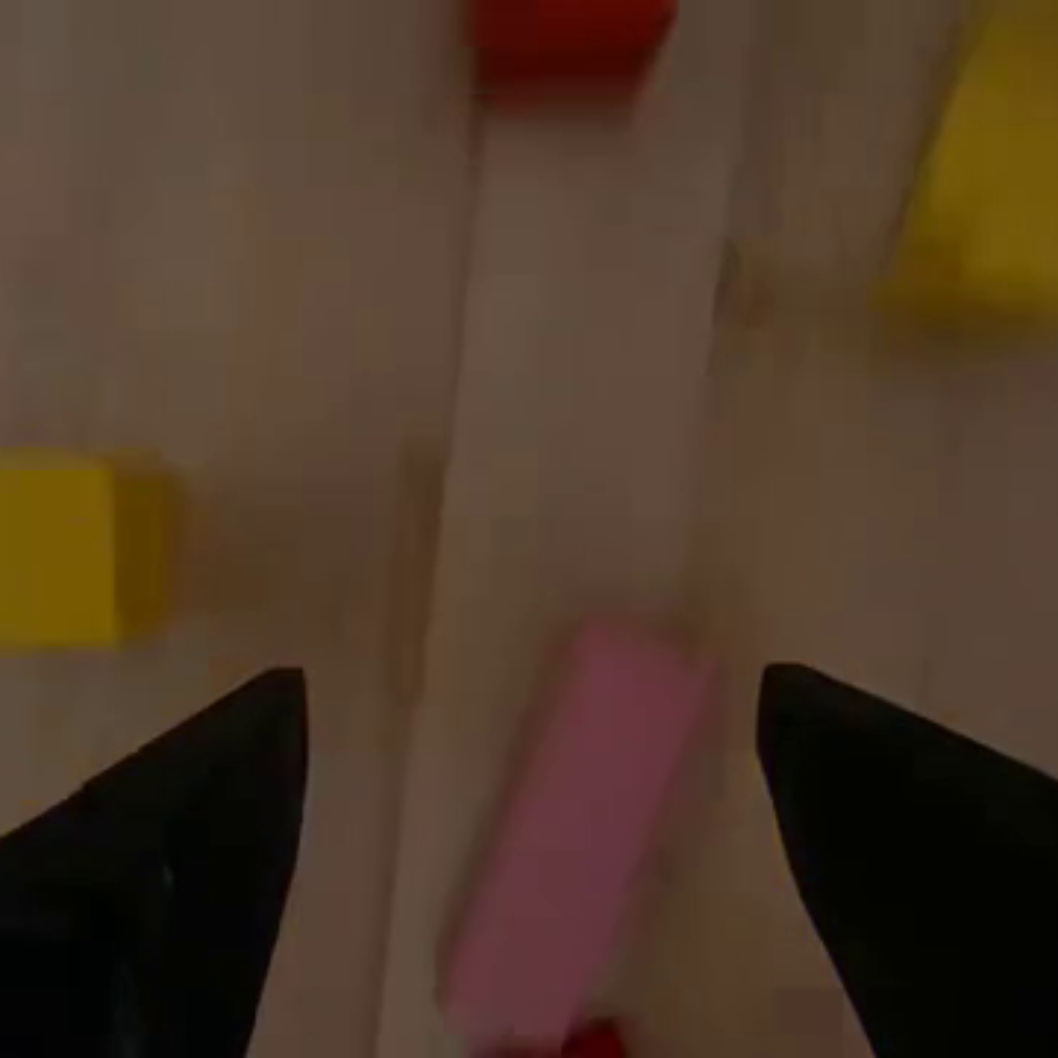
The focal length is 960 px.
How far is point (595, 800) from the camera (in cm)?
17.5
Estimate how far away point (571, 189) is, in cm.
17.9
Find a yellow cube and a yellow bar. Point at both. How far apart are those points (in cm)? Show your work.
Yellow cube: pixel (33, 551), depth ≈ 15.3 cm
Yellow bar: pixel (1018, 163), depth ≈ 16.4 cm
Gap across the image ≈ 17.9 cm
Depth gap = 16.4 - 15.3 = 1.1 cm
Distance = √(gap across the image² + depth gap²) = √(17.9² + 1.1²) = 17.9 cm
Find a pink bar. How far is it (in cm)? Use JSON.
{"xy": [565, 809], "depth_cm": 17.5}
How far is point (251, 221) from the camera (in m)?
0.179
